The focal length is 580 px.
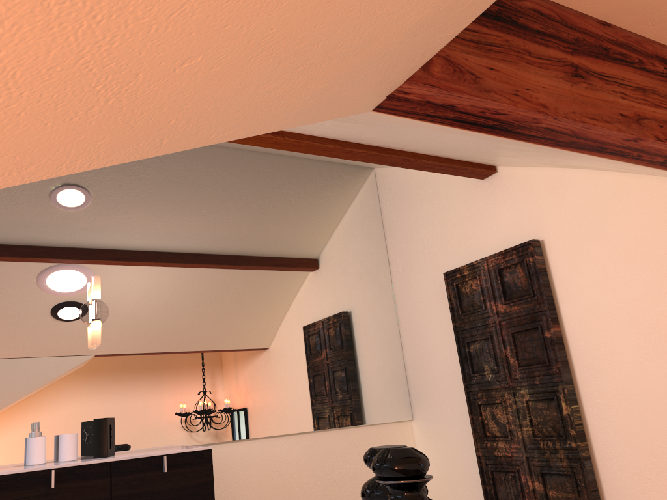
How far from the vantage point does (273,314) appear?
3.23 metres

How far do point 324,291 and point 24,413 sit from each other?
65.5 inches

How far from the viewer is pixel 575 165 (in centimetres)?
233

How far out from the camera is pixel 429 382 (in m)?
3.37

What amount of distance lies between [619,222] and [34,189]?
2672 millimetres

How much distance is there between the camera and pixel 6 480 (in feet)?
6.97

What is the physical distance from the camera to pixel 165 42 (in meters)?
0.46

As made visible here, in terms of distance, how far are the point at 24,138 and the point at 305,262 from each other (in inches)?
117

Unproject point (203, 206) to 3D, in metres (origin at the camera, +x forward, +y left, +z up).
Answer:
(3.23, 0.73, 0.37)

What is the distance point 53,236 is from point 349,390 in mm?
1769

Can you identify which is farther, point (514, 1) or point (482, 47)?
point (514, 1)

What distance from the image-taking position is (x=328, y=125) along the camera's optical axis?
2.02 meters

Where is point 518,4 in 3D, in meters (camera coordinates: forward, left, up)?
(1.43, -0.46, 0.67)

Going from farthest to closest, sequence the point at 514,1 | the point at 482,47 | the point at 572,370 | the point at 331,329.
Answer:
the point at 331,329 > the point at 572,370 > the point at 514,1 > the point at 482,47

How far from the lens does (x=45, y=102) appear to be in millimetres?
438

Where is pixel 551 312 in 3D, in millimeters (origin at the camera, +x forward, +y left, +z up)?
(2566, -969, -177)

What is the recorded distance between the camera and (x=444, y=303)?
3268mm

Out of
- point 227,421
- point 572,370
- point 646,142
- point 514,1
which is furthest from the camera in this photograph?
point 227,421

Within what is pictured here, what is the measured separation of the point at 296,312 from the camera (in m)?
3.31

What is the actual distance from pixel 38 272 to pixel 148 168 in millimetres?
804

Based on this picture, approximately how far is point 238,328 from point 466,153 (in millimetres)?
1495

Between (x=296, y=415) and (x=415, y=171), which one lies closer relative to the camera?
(x=296, y=415)

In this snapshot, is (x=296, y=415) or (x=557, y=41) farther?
(x=296, y=415)
